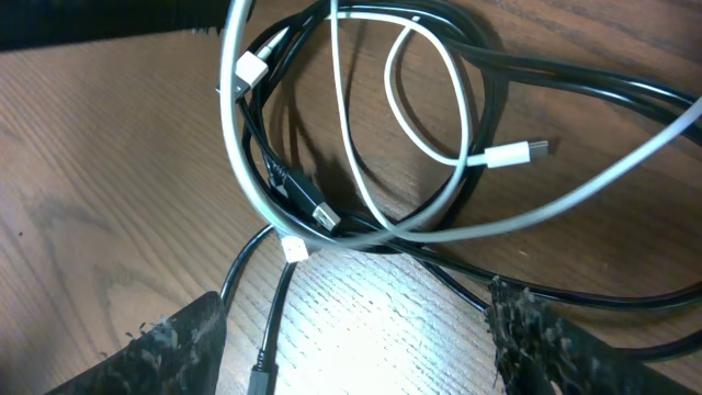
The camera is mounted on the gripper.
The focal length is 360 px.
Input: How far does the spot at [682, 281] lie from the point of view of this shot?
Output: Approximately 12.9 centimeters.
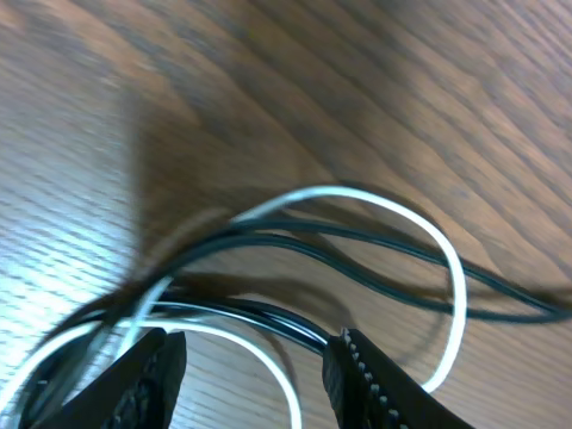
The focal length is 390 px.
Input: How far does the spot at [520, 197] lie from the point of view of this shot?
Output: Approximately 17.6 centimeters.
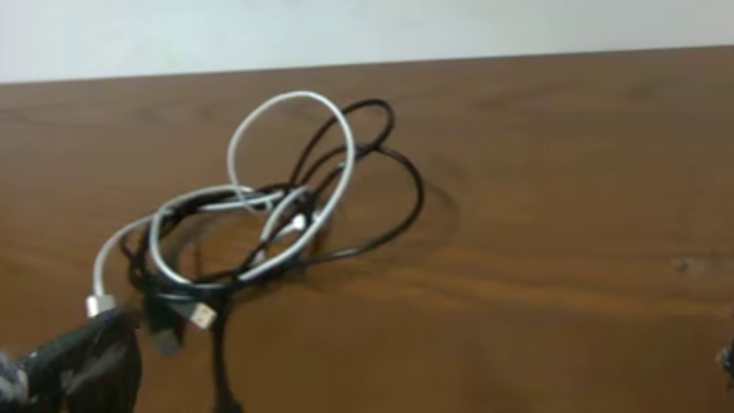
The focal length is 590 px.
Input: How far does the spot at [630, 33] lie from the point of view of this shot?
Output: Approximately 51.9 centimeters.
